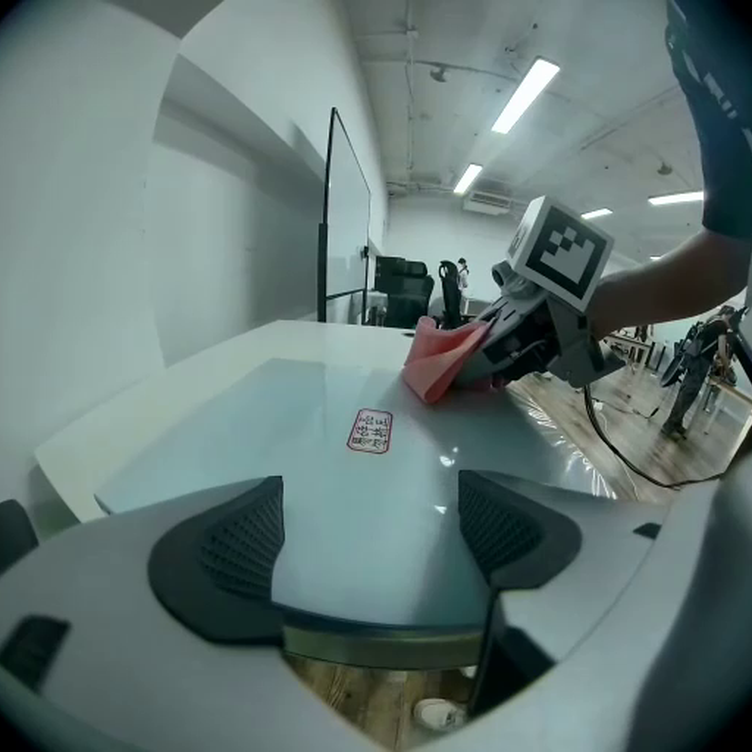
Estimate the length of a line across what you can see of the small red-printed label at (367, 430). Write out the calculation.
Actual span: about 3.0 cm
Endpoints: (352, 428), (391, 434)
Span in the image = sqrt((391 - 352)^2 + (434 - 428)^2) = 39 px
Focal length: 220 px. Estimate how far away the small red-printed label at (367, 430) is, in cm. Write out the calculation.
Depth = focal length * actual span / span in the image = 220 * 3.0 / 39 = 16.9 cm
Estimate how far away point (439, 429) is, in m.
0.17
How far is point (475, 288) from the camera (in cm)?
483.5
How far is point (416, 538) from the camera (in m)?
0.09
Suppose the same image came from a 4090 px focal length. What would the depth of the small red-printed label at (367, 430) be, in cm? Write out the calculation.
Depth = focal length * actual span / span in the image = 4090 * 3.0 / 39 = 314.6 cm
